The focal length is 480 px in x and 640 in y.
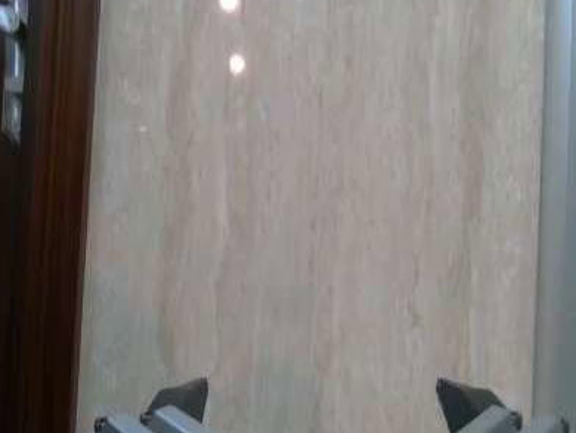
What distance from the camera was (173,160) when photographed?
0.540 meters

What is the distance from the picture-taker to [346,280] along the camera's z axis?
0.554m

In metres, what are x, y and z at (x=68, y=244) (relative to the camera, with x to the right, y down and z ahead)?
(-0.229, 0.022, 0.502)

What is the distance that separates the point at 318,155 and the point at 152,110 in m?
0.191

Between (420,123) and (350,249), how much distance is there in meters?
0.142

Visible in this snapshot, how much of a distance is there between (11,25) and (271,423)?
1.553ft

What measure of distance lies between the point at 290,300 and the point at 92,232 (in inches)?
8.92

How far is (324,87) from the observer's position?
0.561 m

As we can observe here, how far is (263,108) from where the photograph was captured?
0.553m

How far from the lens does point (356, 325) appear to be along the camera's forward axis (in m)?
0.553

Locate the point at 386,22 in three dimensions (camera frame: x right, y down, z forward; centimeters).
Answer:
(11.9, -17.4, 57.2)

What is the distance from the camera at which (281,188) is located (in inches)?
21.69

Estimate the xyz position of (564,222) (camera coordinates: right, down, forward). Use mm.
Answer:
(327, 5, 551)

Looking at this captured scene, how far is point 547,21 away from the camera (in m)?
0.592

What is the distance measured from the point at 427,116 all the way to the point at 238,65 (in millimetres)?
230

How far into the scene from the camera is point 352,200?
55.9 centimetres

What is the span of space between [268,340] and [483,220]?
0.283 metres

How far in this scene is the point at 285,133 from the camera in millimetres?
554
